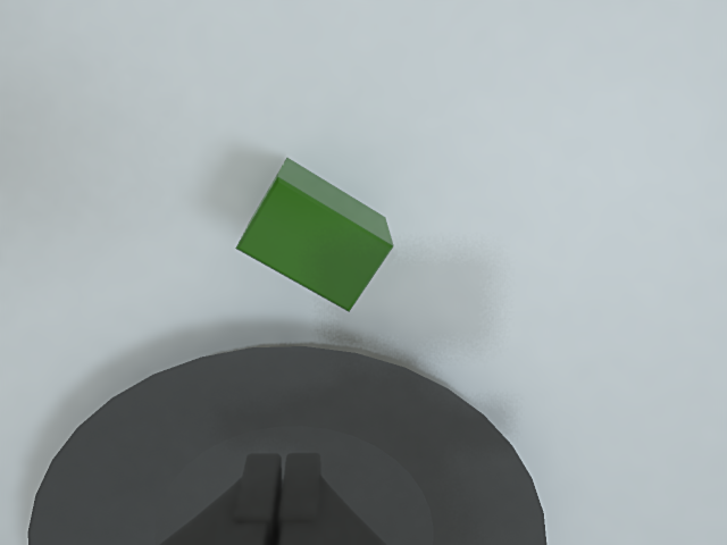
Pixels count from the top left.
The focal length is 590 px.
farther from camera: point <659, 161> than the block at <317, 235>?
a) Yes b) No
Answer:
a)
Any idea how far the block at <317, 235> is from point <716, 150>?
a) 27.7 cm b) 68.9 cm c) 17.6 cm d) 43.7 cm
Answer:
c)
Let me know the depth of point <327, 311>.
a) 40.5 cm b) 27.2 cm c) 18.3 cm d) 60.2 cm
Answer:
b)
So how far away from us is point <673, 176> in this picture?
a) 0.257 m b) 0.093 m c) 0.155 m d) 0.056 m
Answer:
a)
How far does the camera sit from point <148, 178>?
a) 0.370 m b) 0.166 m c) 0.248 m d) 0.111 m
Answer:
c)
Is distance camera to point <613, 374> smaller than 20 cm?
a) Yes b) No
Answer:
b)
